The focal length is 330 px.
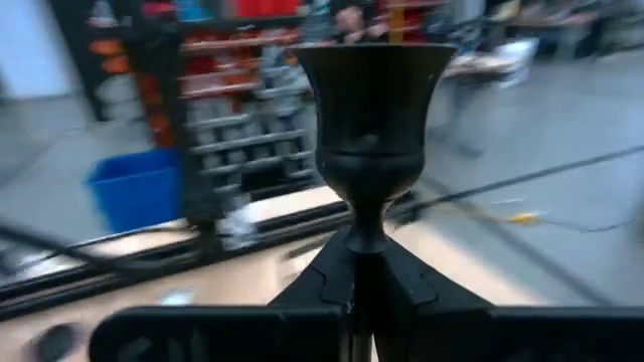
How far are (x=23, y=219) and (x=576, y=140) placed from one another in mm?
4656

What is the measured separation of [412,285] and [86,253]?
62.3 cm

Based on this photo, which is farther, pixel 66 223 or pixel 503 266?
pixel 66 223

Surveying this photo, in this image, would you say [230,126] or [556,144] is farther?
[556,144]

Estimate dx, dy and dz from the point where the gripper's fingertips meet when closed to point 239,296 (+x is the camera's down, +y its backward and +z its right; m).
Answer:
(0.169, -0.430, -0.150)

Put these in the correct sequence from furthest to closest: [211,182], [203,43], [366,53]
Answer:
[203,43], [211,182], [366,53]

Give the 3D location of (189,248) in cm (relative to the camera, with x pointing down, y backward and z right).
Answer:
(13.0, -64.4, -26.6)

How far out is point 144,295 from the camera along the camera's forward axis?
0.553 m

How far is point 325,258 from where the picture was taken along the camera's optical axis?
3.11 inches

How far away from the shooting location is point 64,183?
278.3 centimetres

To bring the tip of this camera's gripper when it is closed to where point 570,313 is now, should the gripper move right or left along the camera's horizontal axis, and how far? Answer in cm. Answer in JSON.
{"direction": "right", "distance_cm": 1.6}

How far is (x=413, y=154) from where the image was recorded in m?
0.080

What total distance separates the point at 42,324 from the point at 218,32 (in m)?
1.833

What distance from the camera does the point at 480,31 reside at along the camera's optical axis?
15.252 ft

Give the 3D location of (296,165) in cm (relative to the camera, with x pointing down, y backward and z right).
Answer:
(-13.3, -242.9, -20.6)

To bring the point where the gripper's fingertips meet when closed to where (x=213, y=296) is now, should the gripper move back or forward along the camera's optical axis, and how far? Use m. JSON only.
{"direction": "forward", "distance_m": 0.434}

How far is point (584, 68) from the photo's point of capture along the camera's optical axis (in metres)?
5.212

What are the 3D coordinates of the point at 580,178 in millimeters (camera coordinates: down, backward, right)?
(-37, -2478, 1964)

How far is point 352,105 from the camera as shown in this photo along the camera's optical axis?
7.5 cm

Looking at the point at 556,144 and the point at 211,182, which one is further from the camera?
the point at 556,144

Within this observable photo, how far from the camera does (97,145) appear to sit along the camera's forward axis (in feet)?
11.847

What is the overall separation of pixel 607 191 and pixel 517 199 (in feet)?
2.144

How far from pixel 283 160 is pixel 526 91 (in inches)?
158.78

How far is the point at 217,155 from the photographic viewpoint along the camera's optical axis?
220.0 cm

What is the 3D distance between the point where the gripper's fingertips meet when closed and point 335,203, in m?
0.634

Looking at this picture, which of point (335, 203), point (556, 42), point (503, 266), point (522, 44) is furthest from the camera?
point (556, 42)

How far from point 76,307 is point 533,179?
284.2 centimetres
